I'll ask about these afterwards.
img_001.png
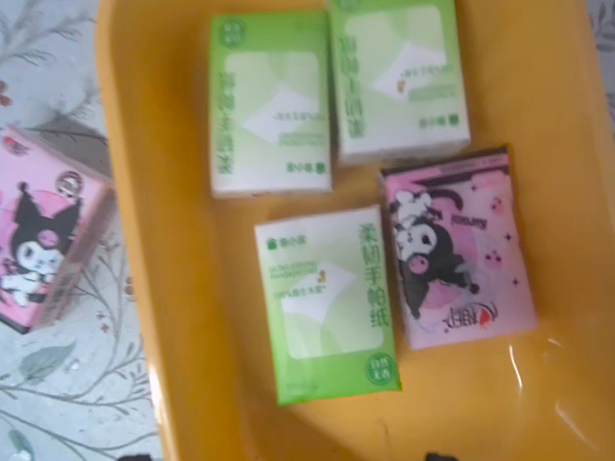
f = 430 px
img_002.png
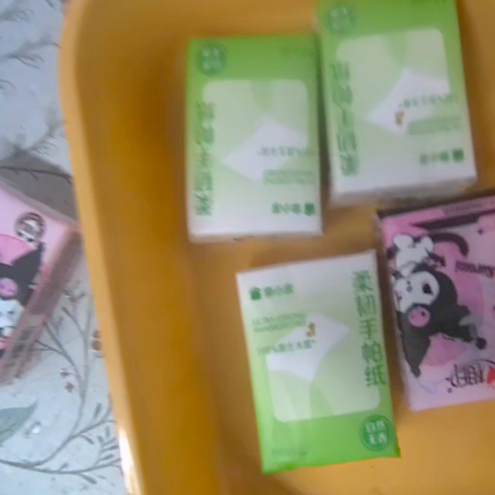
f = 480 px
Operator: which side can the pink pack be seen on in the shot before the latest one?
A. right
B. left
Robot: A
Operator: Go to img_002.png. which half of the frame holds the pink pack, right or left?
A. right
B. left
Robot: A
